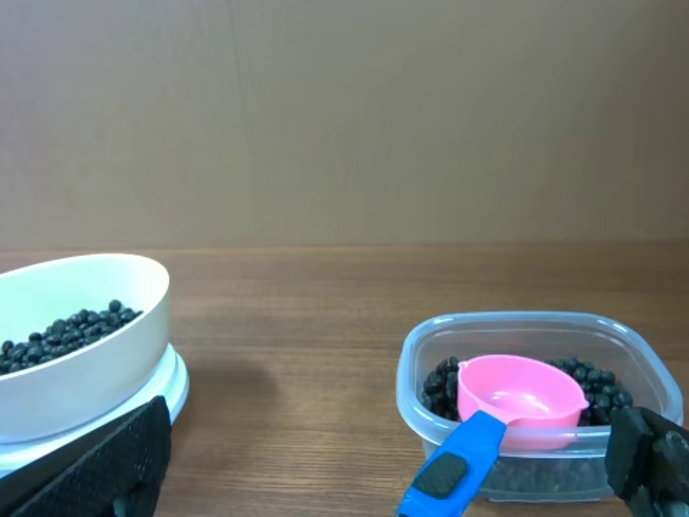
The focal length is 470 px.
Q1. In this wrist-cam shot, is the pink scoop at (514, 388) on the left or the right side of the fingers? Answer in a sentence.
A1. To center on the pink scoop at (514, 388), the arm must translate right.

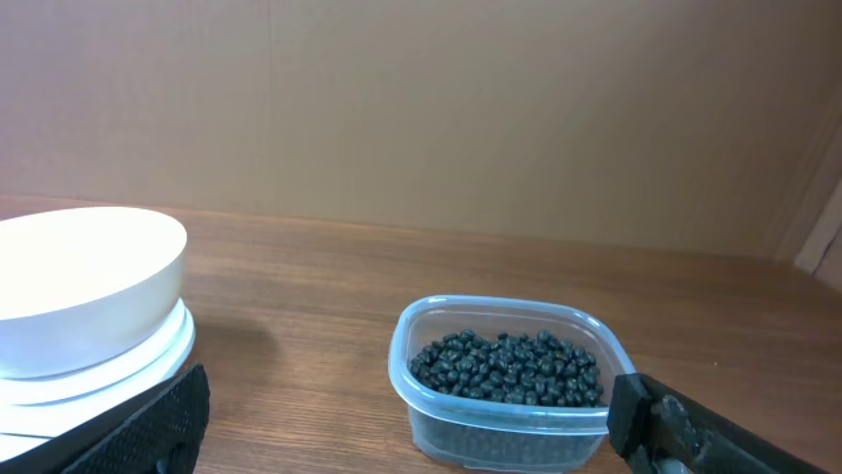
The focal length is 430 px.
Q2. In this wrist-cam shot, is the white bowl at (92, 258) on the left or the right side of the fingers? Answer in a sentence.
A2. To center on the white bowl at (92, 258), the arm must translate left.

